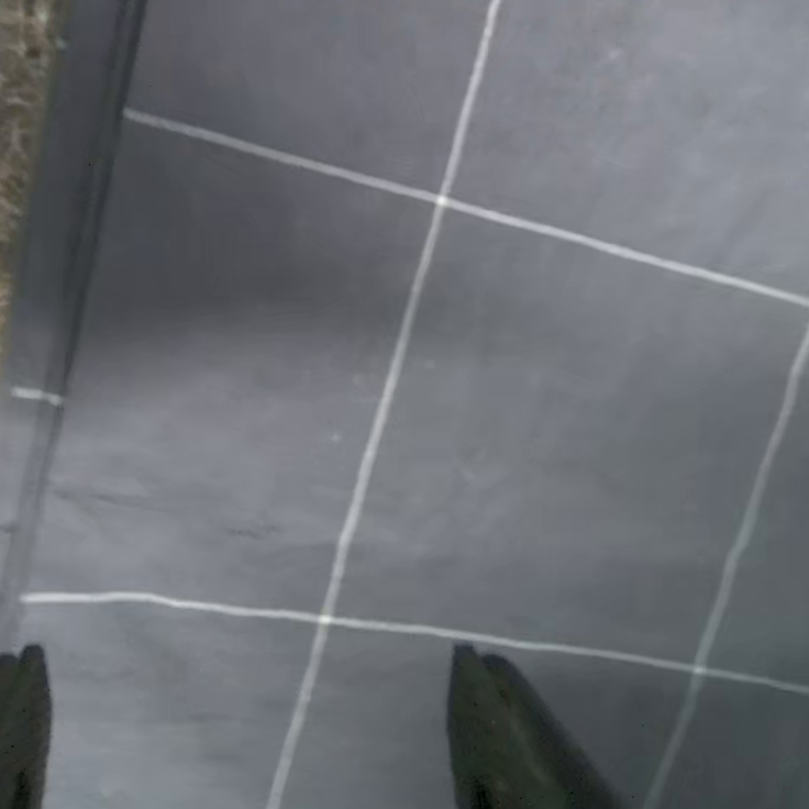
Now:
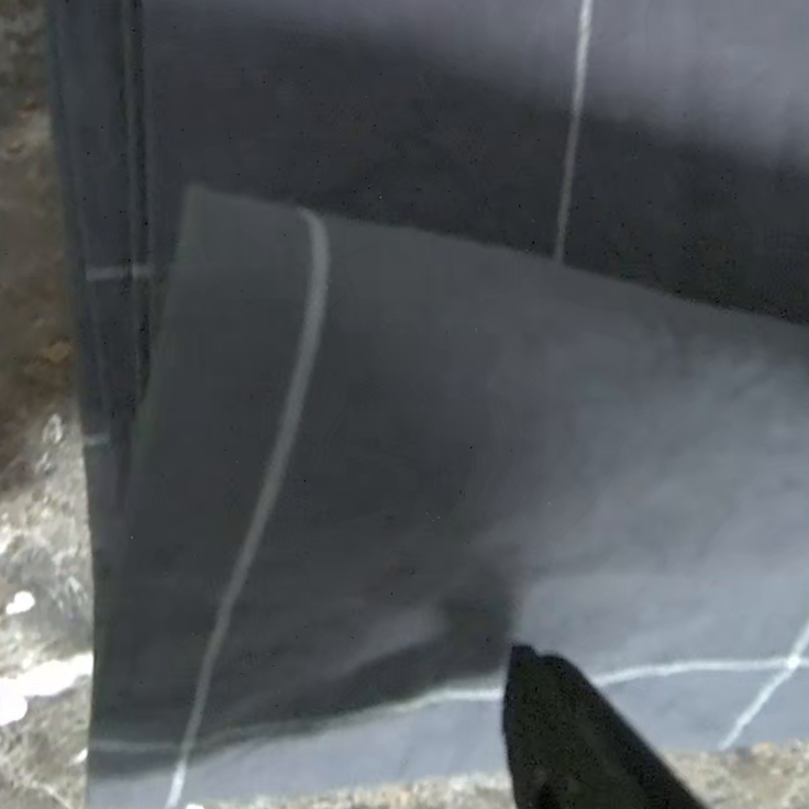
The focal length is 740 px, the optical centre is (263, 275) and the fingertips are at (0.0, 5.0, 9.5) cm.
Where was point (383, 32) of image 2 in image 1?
[272, 268]
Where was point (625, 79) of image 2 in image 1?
[435, 340]
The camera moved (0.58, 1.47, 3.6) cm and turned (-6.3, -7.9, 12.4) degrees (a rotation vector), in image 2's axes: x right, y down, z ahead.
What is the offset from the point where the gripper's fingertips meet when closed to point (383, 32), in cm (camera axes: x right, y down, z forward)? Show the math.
Same point in image 1: (272, 268)
Lens distortion: small, but non-square pixels can throw off triangulation
Estimated depth ≈ 9.8 cm
Right of the camera ≈ 1.6 cm
Down from the camera ≈ -3.0 cm
Offset = (right, down, depth) − fingertips = (1.6, -3.0, 9.8) − (0.0, 5.0, 9.5) = (1.6, -8.0, 0.3) cm
Between the fingers? no
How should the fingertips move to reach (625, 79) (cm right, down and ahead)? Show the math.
Same point in image 1: (435, 340)
Lens distortion: small, but non-square pixels can throw off triangulation
Estimated depth ≈ 9.7 cm
Right of the camera ≈ 4.8 cm
Down from the camera ≈ -2.4 cm
Offset = (right, down, depth) − fingertips = (4.8, -2.4, 9.7) − (0.0, 5.0, 9.5) = (4.8, -7.4, 0.2) cm
Between the fingers? no
